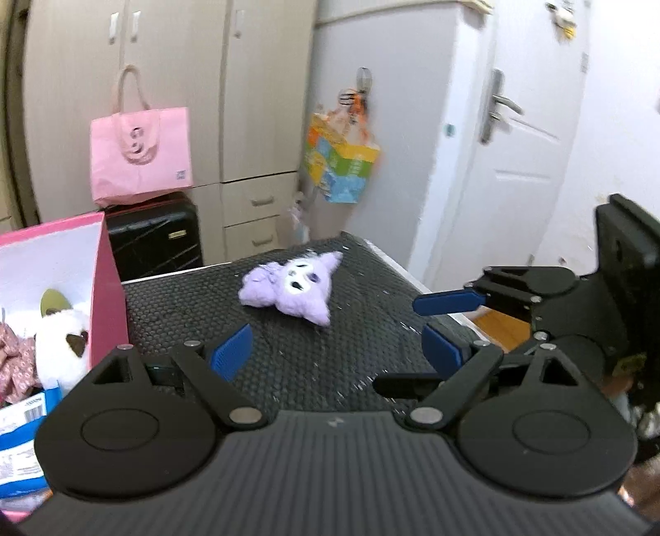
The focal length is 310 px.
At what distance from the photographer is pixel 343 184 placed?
89.0 centimetres

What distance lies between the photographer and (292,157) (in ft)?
3.966

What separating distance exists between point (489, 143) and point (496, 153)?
0.058 metres

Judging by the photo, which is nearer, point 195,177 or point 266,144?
point 195,177

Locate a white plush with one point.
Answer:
[62,346]

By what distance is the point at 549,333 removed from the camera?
0.469 feet

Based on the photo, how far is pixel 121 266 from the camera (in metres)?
0.727

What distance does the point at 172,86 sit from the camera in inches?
30.30

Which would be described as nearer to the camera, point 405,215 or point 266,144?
point 405,215

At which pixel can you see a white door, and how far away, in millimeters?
[516, 165], 891 millimeters

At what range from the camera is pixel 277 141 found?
1125 millimetres

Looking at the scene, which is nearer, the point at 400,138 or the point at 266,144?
the point at 400,138

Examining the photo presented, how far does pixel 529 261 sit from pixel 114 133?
1.810m

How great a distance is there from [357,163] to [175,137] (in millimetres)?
545

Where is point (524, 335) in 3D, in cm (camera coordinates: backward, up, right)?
(-127.8, -39.9, 94.6)

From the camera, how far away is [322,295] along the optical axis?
0.321m

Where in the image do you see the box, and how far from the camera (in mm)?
(109,289), 220 mm

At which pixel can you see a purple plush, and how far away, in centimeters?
(295, 291), 31.2 centimeters

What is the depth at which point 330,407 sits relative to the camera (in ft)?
0.775

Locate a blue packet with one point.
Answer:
(21,445)

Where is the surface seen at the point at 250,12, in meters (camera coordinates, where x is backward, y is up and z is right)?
(-0.779, 0.821, -0.284)

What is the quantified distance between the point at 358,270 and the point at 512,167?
80.7 centimetres

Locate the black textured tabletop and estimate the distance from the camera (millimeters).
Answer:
(322, 371), 270 millimeters
